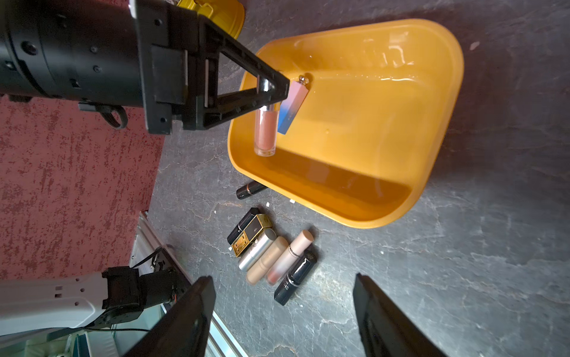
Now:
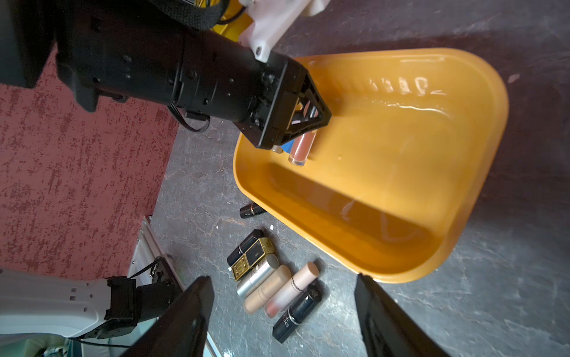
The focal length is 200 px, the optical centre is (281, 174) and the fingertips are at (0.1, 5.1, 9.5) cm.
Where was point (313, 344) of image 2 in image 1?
[312, 302]
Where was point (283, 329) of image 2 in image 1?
[284, 292]
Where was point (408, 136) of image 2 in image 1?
[387, 106]
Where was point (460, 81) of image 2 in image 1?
[427, 50]
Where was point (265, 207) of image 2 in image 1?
[262, 182]
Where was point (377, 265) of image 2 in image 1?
[362, 217]
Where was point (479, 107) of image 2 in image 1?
[442, 71]
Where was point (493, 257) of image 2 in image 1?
[460, 202]
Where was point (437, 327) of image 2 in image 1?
[416, 269]
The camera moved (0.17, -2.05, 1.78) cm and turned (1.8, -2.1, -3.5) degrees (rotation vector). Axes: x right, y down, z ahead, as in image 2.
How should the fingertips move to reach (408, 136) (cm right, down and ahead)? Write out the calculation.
Match in image 1: (387, 106)
Lens distortion: small, but non-square pixels can throw off triangulation
Depth by eye ≈ 20.1 cm
Right of the camera ≈ 12.8 cm
Down from the camera ≈ -3.5 cm
From the fingertips = (right, down, depth) - fingertips = (12.8, -3.5, 20.1) - (0.1, 5.1, 9.5) = (12.7, -8.6, 10.6) cm
Between the fingers? no
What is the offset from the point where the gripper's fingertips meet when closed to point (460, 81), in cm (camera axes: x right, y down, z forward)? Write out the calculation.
Match in image 1: (427, 50)
Lens distortion: small
Corrected for the turn = (427, 50) rotated by (-1.8, 2.1, 3.5) degrees = (443, 65)
Shift in x = 443 - 460 = -17 px
Pixels from centre = 443 - 281 = 162 px
Depth = (focal length × move right - pixels from centre × move ahead) / shift = (200 × 0.17 - 162 × 1.78) / (-17) = (34 - 288.36) / (-17) = -254.36 / (-17) = 15.0 cm
Right of the camera ≈ 13.5 cm
Down from the camera ≈ -6.4 cm
From the fingertips = (right, down, depth) - fingertips = (13.5, -6.4, 15.0) - (0.1, 5.1, 9.5) = (13.4, -11.5, 5.5) cm
Between the fingers? no
